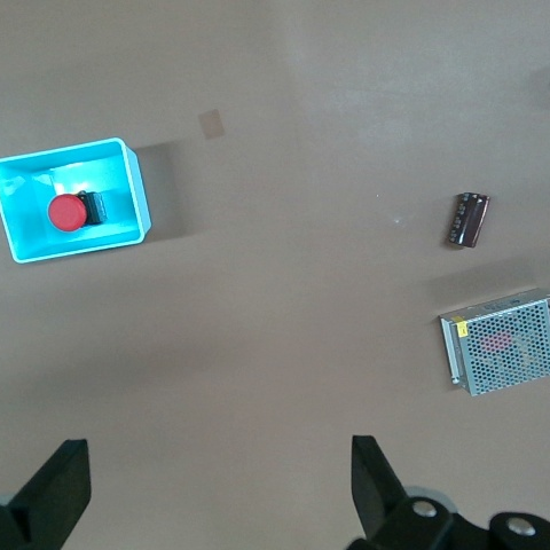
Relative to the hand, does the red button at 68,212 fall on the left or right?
Left.
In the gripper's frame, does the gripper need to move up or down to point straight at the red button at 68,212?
Up.
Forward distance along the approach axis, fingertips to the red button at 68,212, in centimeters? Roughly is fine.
Approximately 30cm.
